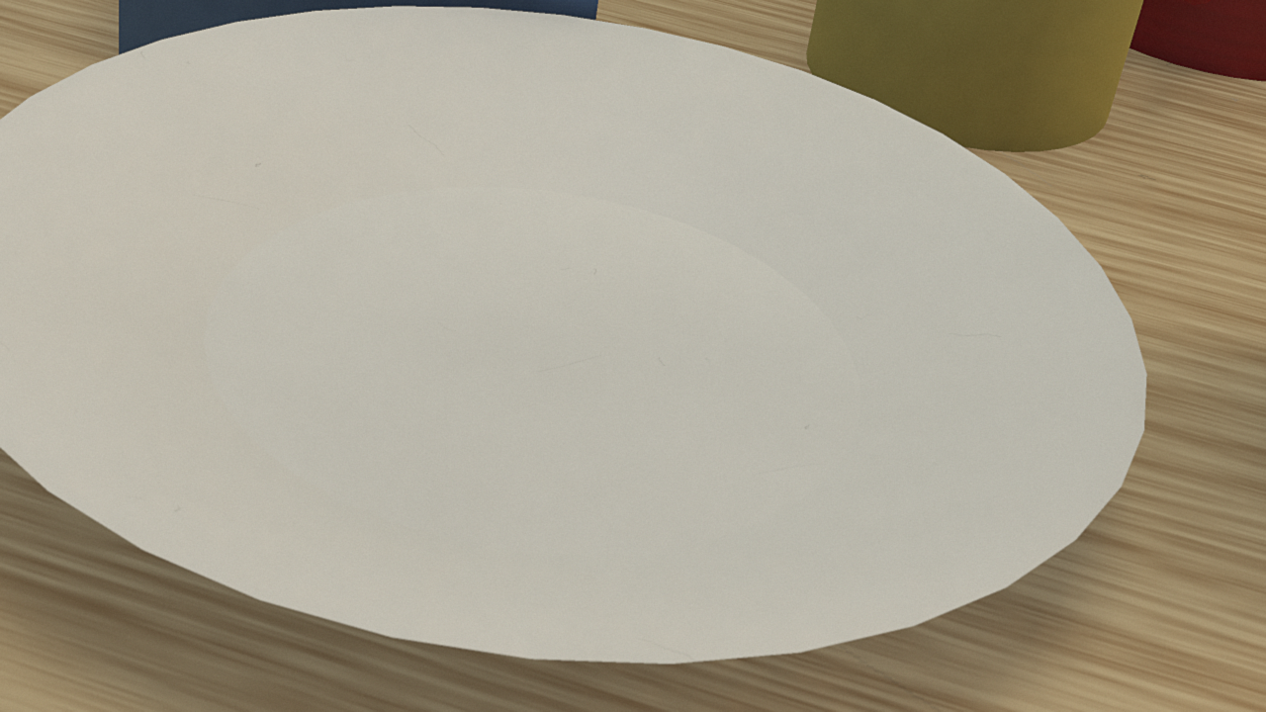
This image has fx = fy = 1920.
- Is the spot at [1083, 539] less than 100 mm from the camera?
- no
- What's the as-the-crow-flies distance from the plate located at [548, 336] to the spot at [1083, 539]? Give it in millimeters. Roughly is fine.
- 78 mm
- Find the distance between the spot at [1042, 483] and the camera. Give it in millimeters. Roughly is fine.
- 236 mm
